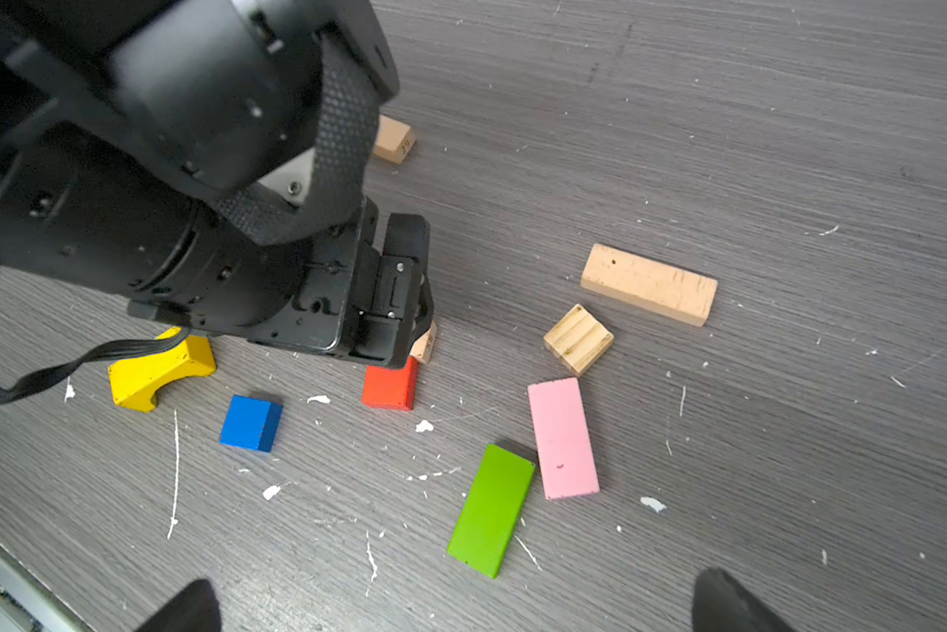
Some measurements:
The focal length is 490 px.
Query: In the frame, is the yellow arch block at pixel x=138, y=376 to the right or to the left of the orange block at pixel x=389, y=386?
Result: Left.
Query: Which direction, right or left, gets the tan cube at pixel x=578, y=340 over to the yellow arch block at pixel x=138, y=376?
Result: Left.
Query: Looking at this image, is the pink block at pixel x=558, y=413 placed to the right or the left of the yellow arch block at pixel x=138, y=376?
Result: Right.
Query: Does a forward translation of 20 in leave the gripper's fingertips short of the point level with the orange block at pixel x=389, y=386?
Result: No.
